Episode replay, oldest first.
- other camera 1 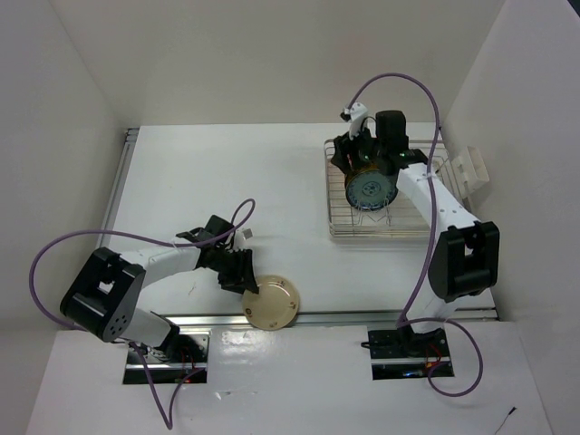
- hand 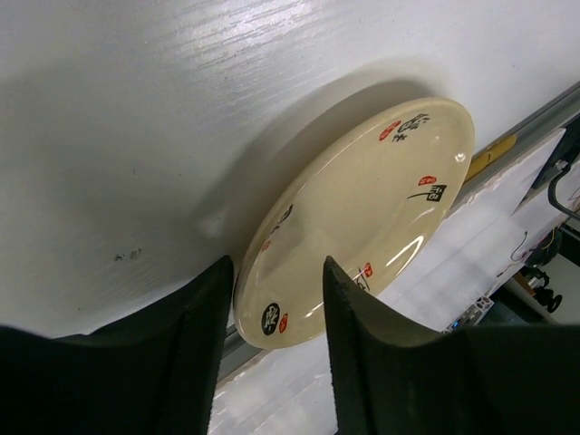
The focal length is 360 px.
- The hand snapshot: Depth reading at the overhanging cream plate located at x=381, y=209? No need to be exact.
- The distance from the camera to the overhanging cream plate located at x=381, y=209 is 20 cm.
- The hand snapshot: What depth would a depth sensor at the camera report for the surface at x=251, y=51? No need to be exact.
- Seen from the camera, the surface at x=251, y=51 lies at a depth of 10 cm.
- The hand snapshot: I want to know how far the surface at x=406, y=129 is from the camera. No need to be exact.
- Seen from the camera, the surface at x=406, y=129 lies at a depth of 16 cm.
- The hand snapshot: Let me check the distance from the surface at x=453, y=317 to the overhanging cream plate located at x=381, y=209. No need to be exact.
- From the surface at x=453, y=317 to the overhanging cream plate located at x=381, y=209 it is 56 cm.
